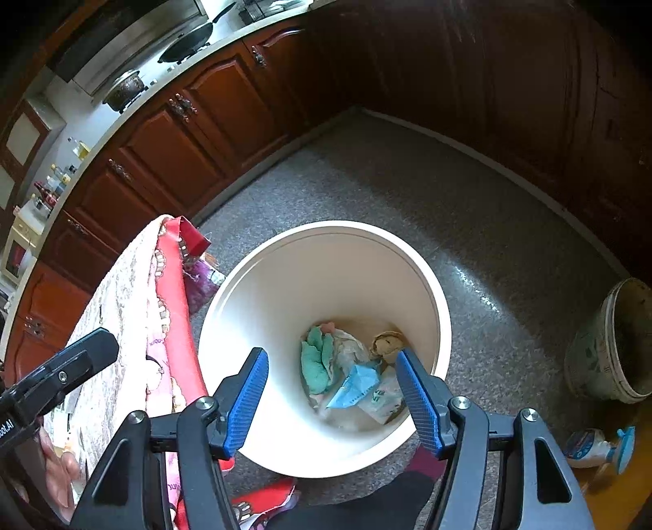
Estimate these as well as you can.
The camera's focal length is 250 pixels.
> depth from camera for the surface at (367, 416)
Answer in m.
From where the picture was taken, the surface at (367, 416) is about 0.390 m away.
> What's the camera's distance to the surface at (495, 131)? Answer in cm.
The distance between the lens and the surface at (495, 131) is 59.9 cm.
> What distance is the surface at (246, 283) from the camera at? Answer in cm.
The distance between the lens and the surface at (246, 283) is 30.5 cm.
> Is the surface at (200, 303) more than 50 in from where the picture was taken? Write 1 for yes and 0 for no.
0
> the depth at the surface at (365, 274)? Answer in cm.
Along the camera's viewing axis, the surface at (365, 274) is 32.5 cm out.
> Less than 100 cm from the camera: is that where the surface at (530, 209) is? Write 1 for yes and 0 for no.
1
